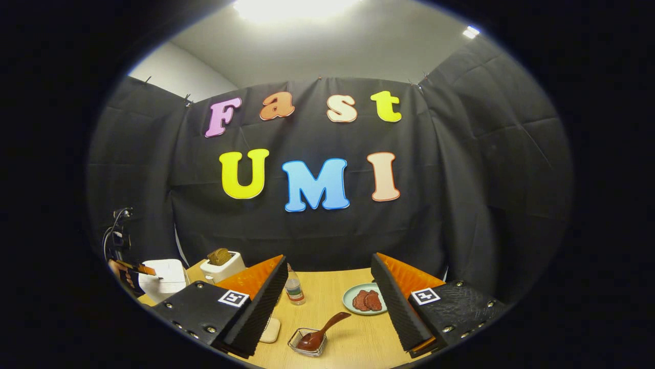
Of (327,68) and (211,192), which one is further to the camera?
(327,68)

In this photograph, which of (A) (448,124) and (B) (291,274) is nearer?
(B) (291,274)

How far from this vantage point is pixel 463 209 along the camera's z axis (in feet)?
1.978

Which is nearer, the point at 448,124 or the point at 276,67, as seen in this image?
the point at 448,124

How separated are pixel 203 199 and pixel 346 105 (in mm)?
1139

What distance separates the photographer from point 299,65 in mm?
1845

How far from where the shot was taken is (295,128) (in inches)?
35.91

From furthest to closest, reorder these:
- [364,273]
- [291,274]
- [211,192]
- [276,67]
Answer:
[276,67] > [211,192] > [364,273] > [291,274]

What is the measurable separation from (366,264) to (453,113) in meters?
1.153

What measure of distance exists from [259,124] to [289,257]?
92.1 centimetres

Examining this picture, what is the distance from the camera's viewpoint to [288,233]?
0.854 meters

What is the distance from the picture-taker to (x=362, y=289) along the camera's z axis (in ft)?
1.645

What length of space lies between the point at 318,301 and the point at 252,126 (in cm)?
109.0

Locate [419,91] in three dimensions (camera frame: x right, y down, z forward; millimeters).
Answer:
(747, -900, 985)

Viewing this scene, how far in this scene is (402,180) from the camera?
0.879 m

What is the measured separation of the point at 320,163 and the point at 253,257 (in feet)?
2.439

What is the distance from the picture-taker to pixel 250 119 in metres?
0.891

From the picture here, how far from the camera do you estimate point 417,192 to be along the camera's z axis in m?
0.866

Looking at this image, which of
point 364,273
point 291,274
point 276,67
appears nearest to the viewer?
point 291,274

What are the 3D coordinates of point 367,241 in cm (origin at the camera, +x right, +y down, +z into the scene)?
(21.2, 33.4, 84.1)

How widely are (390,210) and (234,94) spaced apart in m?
1.378

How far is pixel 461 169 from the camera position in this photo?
65.0 cm

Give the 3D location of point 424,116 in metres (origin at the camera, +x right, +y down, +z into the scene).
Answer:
(0.679, -0.568, 0.919)
